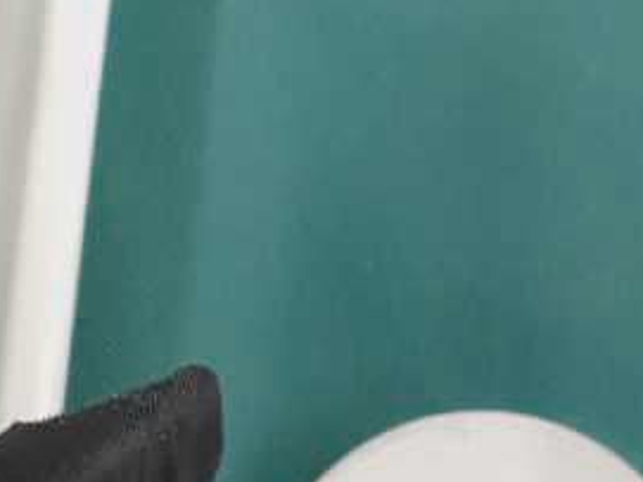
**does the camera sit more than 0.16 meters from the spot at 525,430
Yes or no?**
yes

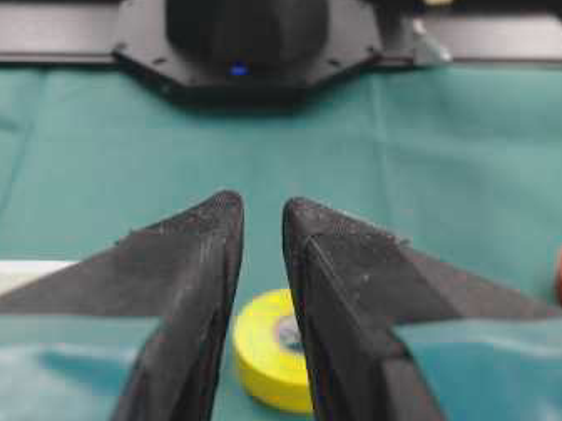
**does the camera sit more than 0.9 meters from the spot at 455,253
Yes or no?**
no

